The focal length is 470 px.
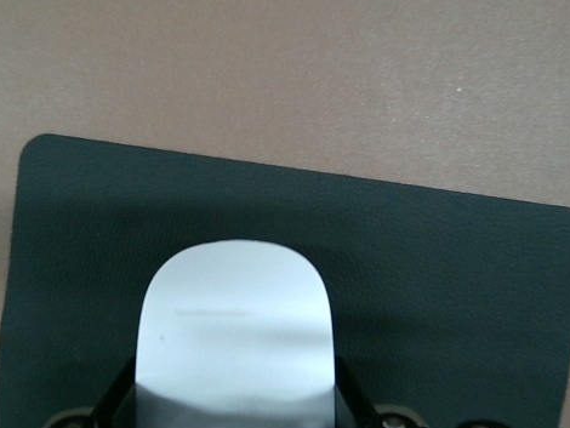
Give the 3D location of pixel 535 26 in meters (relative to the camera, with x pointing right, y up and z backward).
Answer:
(0.086, 0.064, -0.161)

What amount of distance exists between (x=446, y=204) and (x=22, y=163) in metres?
0.154

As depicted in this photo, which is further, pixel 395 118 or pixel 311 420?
pixel 395 118

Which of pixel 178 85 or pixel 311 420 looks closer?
pixel 311 420

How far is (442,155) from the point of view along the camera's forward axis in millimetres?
165

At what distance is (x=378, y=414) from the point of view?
11.8cm

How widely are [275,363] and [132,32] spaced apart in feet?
0.402

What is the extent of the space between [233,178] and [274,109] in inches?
1.12

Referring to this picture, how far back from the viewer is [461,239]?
0.552 feet

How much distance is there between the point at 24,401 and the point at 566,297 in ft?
0.666

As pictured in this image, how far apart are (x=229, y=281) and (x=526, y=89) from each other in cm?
12.0

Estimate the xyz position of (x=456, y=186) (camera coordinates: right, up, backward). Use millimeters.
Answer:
(60, 10, -166)

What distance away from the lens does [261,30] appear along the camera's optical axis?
16.2 centimetres

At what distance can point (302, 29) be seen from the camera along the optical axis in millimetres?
162

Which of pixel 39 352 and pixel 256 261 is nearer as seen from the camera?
pixel 256 261

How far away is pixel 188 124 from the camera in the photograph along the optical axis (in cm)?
16.5

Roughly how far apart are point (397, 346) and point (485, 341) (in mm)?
31

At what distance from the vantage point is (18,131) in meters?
0.166

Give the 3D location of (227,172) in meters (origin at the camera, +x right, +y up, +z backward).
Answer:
(-0.021, 0.015, -0.167)

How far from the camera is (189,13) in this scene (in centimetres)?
16.2

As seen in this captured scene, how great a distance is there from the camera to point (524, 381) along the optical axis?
173 mm
